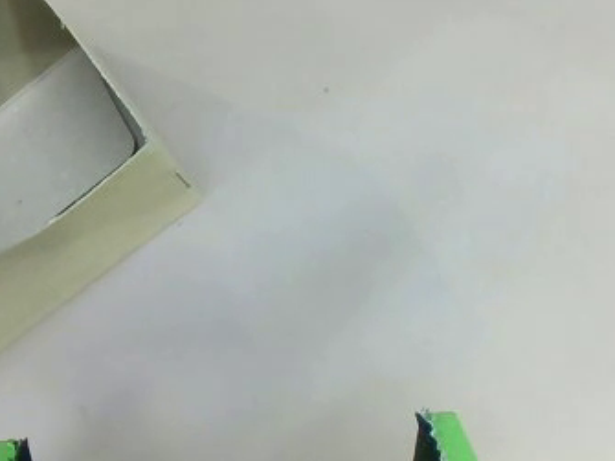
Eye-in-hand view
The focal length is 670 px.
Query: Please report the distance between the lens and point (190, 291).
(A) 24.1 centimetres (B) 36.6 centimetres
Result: (A)
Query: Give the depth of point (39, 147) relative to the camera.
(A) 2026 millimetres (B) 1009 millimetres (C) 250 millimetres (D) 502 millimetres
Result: (C)
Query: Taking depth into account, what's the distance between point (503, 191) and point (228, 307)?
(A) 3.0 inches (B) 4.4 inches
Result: (B)
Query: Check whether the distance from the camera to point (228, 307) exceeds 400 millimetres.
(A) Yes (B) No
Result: (B)
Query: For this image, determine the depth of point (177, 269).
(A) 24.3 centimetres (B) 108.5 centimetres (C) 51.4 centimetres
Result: (A)
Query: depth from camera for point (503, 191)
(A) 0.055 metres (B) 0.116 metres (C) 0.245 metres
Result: (C)
